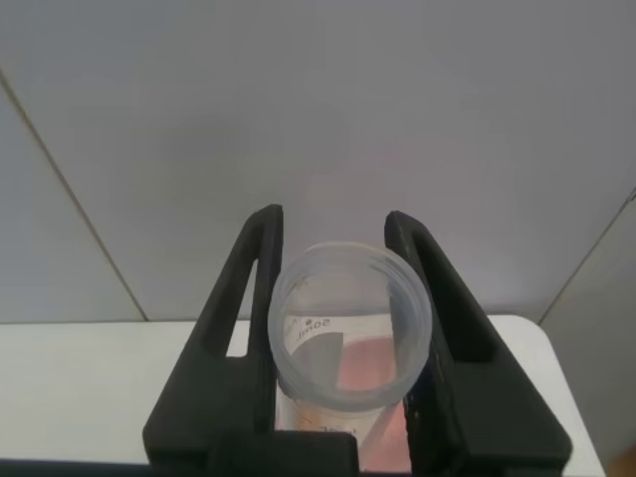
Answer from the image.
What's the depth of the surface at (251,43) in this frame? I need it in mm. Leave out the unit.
222
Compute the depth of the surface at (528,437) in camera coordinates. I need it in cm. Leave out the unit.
6.4
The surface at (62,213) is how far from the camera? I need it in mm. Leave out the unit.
309
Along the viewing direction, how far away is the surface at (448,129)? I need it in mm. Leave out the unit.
267
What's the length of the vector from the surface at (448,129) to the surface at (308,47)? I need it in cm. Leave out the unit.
10.0
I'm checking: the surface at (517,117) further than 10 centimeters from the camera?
Yes.
